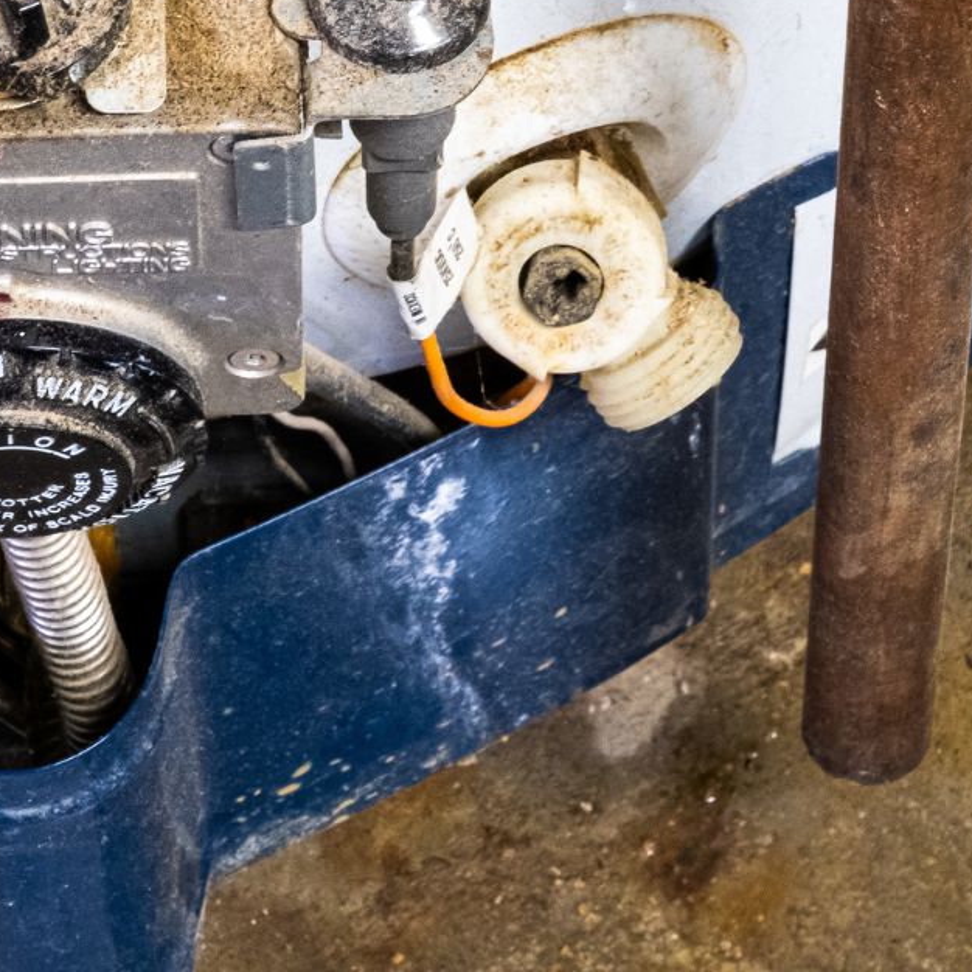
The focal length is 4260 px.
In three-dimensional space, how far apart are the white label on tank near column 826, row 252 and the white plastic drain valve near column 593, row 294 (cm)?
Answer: 7.7 cm
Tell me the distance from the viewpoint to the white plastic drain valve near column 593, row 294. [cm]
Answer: 73.7 cm
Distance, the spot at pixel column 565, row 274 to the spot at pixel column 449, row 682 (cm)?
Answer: 11.1 cm
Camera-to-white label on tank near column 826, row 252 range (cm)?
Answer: 79.9 cm
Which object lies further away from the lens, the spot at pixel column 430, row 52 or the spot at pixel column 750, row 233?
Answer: the spot at pixel column 750, row 233
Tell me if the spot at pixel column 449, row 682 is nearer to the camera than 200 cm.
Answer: yep
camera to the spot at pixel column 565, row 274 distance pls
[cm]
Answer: 73.6 cm
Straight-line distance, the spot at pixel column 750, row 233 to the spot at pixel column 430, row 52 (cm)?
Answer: 15.2 cm
